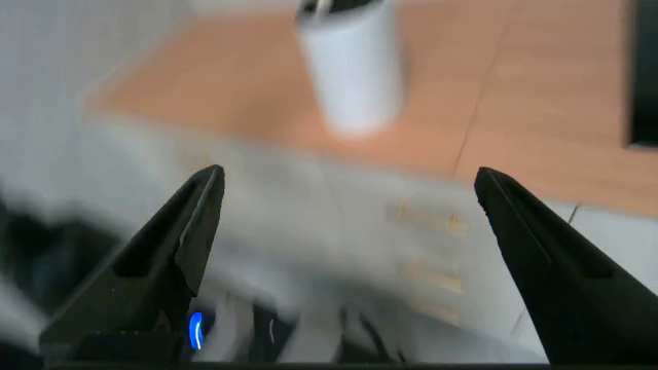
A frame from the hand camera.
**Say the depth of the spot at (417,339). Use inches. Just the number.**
43.5

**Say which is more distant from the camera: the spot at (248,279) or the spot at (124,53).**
spot at (248,279)

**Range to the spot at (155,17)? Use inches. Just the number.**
44.4

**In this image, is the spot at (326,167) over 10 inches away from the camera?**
Yep.

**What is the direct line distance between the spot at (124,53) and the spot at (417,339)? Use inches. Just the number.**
52.6

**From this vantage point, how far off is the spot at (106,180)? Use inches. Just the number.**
44.6

